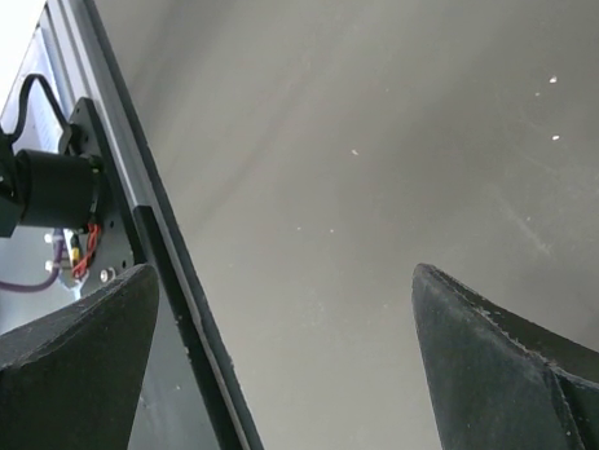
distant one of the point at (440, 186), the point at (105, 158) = point at (105, 158)
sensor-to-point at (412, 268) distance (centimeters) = 22.0
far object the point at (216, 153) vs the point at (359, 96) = point at (216, 153)
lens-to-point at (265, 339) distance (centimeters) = 28.5
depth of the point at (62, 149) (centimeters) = 47.9
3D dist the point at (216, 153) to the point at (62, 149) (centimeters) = 23.0
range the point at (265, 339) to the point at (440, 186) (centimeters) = 13.3
